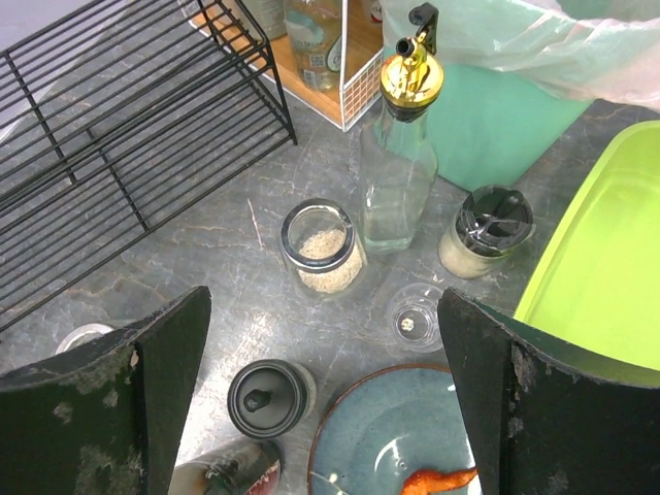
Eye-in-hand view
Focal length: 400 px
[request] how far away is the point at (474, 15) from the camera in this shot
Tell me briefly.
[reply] That's 25.2 cm.
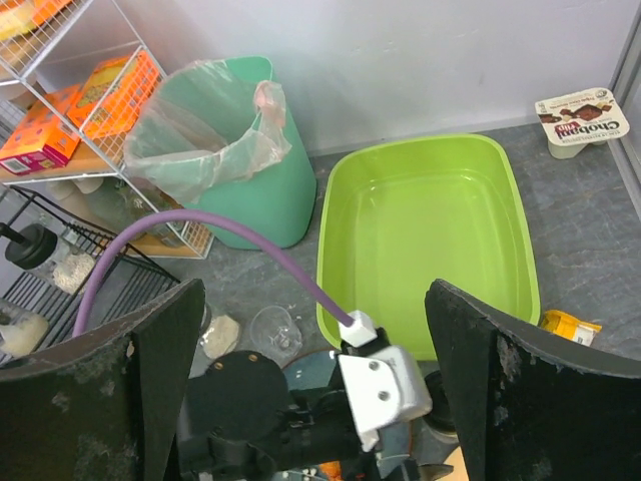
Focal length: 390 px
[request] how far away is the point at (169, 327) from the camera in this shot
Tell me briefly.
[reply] That's 11.6 cm.
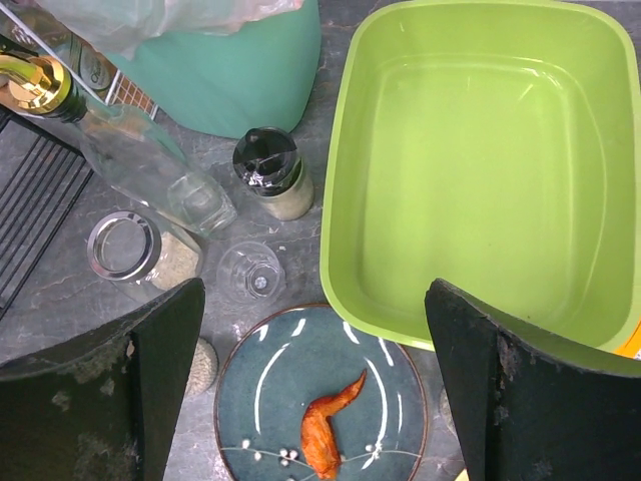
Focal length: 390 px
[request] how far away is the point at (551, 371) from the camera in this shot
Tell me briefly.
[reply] That's 7.1 cm.
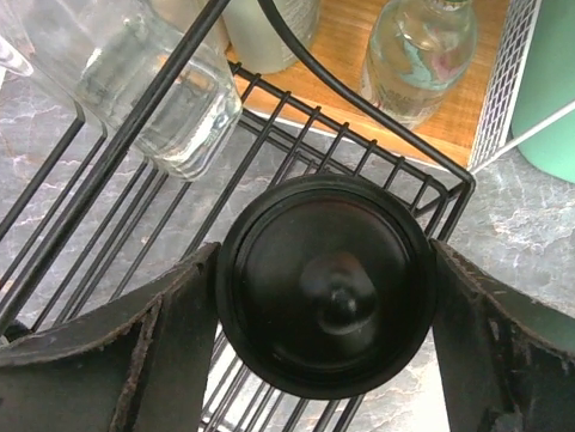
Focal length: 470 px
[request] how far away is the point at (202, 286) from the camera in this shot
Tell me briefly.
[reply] That's 12.6 cm.
